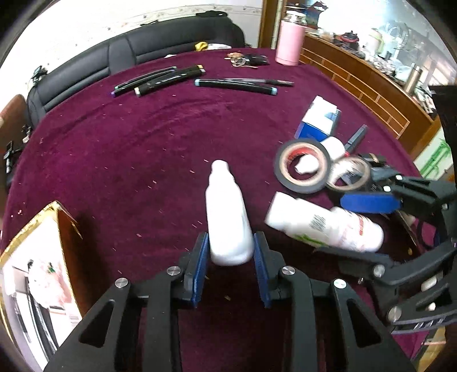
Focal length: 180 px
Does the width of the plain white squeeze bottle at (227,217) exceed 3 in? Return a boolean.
false
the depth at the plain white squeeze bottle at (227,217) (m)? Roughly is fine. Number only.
0.12
